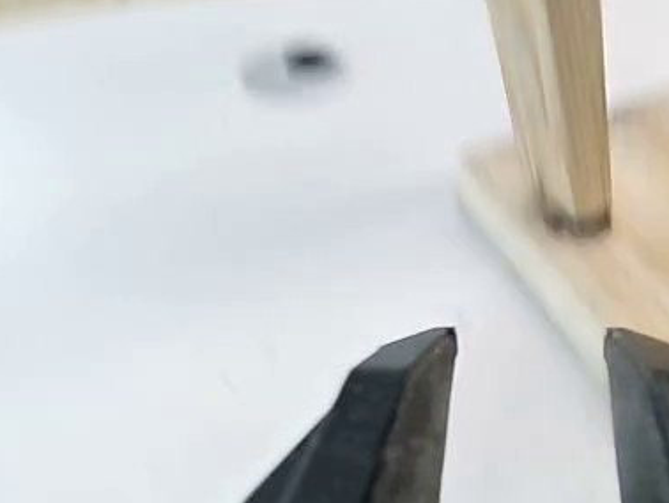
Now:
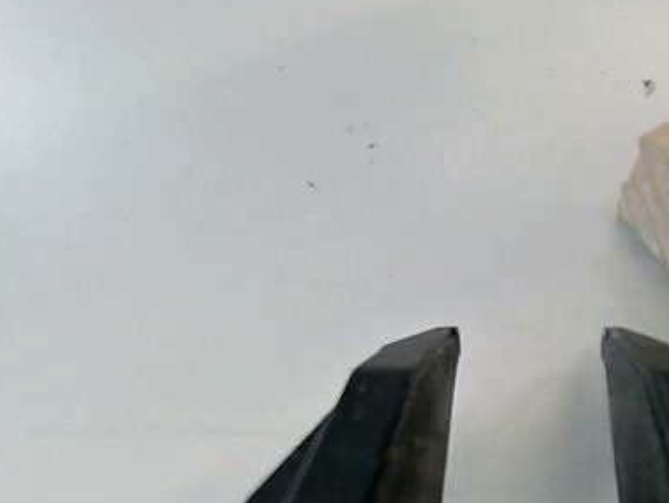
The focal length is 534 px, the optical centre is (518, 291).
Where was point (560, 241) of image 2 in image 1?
hidden
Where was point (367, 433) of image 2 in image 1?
on the gripper
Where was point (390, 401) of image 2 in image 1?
on the gripper
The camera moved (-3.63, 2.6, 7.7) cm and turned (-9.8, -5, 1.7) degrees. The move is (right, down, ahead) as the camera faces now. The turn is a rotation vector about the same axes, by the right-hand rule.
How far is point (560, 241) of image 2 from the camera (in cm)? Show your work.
Match in image 1: hidden, so can't triangulate
Depth by eye ≈ 12.4 cm
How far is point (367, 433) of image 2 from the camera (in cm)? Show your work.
Match in image 1: it moves with the camera, so can't triangulate
Depth by eye ≈ 6.5 cm
